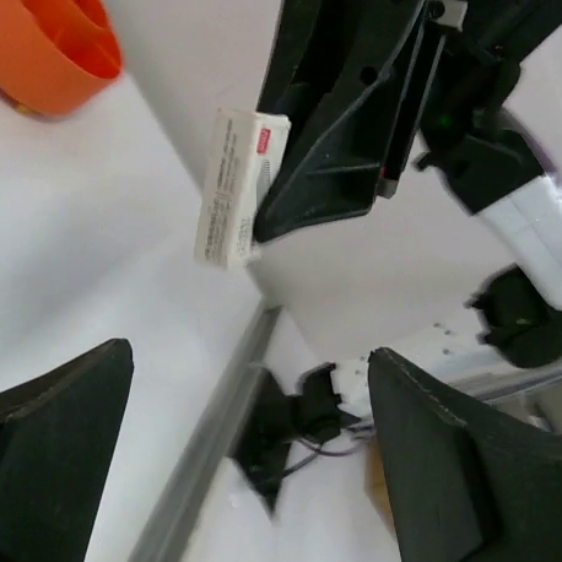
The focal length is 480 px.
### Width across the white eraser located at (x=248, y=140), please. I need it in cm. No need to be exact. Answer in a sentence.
To grasp the white eraser located at (x=248, y=140), the gripper must open about 2 centimetres.

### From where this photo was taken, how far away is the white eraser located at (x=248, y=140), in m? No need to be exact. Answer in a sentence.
From where the picture was taken, the white eraser located at (x=248, y=140) is about 0.16 metres away.

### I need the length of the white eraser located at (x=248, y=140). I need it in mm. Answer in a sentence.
The longest side of the white eraser located at (x=248, y=140) is approximately 54 millimetres.

